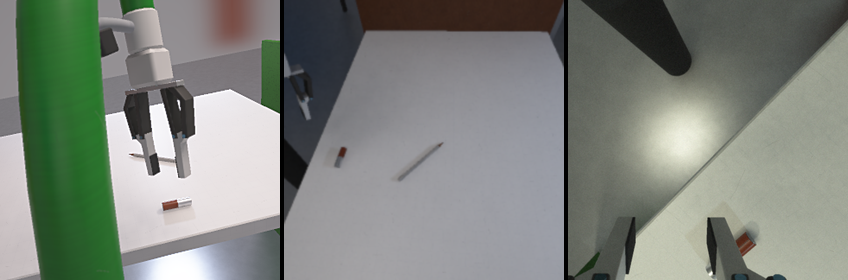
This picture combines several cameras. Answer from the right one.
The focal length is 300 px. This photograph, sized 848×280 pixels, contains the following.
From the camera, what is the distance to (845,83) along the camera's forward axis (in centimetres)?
26.8

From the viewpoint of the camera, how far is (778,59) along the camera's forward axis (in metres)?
0.886

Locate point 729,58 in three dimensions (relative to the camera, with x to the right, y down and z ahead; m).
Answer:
(0.063, -0.239, 0.892)

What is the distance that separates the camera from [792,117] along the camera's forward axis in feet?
0.894

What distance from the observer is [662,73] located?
90.4cm

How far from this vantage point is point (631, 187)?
3.060ft

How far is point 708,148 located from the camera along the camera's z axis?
913 mm

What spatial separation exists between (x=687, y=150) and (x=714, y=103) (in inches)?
6.45

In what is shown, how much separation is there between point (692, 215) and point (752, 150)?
8.2cm

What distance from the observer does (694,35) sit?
892 millimetres

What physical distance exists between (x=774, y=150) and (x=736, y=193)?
51 millimetres

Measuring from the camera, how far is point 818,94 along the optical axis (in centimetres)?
27.0

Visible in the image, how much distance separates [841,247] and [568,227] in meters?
0.909

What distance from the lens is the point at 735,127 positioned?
904mm

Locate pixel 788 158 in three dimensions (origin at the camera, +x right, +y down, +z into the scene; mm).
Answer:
(71, 16, 275)

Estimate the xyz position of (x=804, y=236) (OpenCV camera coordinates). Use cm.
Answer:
(8.6, 8.7, 27.9)
